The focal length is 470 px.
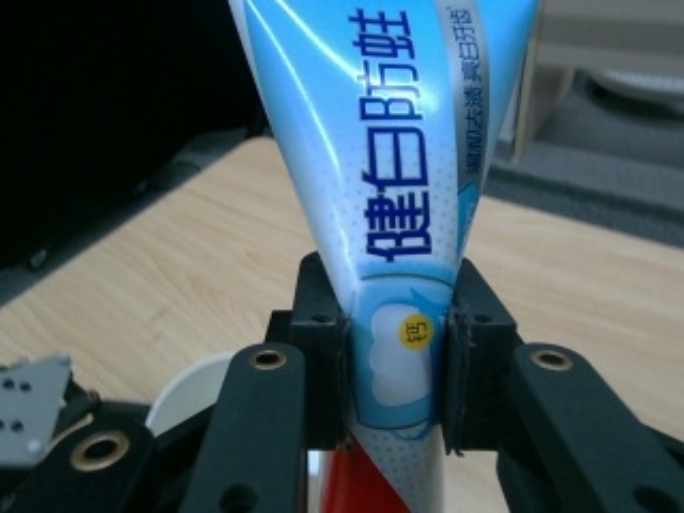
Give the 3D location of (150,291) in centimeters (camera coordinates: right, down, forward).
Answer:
(-17.9, 3.3, 43.3)

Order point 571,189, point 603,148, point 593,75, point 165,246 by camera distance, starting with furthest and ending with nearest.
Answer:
point 593,75 → point 603,148 → point 571,189 → point 165,246

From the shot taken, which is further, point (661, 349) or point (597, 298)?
point (597, 298)

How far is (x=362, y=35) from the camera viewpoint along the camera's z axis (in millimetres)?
79

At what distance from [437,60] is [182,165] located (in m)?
1.677

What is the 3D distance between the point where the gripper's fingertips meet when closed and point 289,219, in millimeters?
384

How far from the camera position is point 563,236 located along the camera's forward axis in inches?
16.20

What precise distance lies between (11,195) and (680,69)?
1717mm

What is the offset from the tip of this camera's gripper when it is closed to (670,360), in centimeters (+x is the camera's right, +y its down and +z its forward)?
(21.3, 6.4, 20.0)

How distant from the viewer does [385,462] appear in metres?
0.086

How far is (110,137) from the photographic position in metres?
1.381

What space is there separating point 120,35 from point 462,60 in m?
1.492

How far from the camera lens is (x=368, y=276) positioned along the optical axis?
3.18 inches

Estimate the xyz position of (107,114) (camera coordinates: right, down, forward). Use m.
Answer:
(-0.682, -0.415, 1.346)

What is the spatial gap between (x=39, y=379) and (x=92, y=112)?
1307 mm

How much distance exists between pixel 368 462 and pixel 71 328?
1.344 ft

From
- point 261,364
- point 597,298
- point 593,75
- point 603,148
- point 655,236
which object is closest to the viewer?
point 261,364

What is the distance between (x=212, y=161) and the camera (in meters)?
1.650

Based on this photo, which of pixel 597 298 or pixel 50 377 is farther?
pixel 597 298

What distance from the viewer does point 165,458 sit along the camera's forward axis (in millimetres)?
62

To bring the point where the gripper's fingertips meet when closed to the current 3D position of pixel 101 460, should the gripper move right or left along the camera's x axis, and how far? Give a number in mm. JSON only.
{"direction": "left", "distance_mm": 37}

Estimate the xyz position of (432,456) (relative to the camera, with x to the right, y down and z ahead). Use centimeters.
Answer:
(1.7, 3.8, 8.8)

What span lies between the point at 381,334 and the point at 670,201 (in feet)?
4.842

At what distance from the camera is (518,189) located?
1.383 metres

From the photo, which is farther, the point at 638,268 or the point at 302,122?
the point at 638,268

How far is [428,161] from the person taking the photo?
0.080 m

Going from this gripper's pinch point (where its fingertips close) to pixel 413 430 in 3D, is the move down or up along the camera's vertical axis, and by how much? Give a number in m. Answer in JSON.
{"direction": "down", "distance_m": 0.026}
